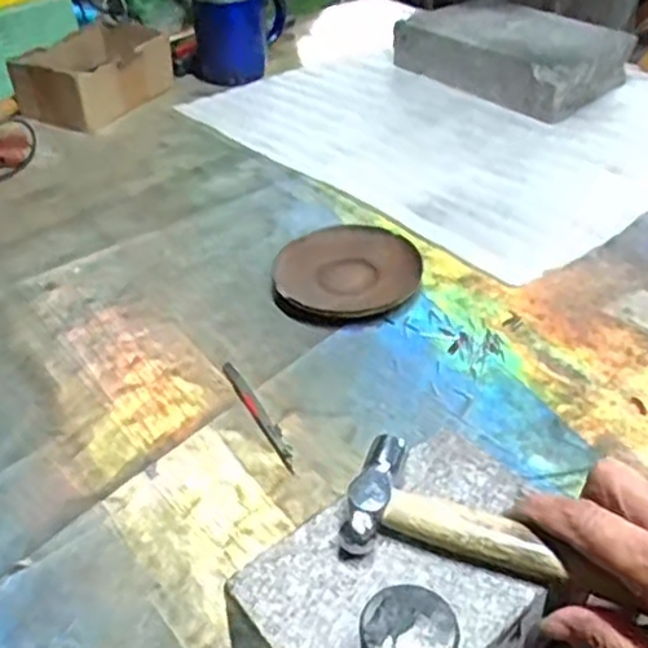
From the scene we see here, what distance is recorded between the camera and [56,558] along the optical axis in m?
0.450

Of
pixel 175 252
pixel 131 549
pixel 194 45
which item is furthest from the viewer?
pixel 194 45

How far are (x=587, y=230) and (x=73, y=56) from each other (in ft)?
2.090

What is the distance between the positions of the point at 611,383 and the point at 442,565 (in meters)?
0.233

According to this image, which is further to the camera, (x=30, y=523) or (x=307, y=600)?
(x=30, y=523)

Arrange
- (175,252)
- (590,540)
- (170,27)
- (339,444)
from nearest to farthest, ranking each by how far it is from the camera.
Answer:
(590,540) → (339,444) → (175,252) → (170,27)

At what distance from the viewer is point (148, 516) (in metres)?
0.466

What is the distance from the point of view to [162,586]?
0.434 metres

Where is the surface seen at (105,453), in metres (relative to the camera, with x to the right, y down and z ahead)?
(-0.138, 0.082, 0.505)

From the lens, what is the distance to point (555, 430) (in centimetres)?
51.1

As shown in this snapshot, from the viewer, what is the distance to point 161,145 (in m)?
0.843

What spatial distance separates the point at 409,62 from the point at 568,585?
767 millimetres

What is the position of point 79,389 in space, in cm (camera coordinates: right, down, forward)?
(-16.9, 4.6, 55.0)

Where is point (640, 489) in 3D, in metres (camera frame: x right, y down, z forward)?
(0.132, 0.069, 0.345)

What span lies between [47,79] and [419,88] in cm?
43.3

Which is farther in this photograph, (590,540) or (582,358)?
(582,358)

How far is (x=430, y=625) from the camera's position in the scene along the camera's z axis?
1.054 ft

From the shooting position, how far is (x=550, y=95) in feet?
2.758

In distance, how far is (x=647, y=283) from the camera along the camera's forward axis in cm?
62.4

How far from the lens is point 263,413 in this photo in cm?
53.0

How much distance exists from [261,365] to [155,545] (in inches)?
6.22

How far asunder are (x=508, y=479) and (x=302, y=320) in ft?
0.805

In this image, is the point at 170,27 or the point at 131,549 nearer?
the point at 131,549
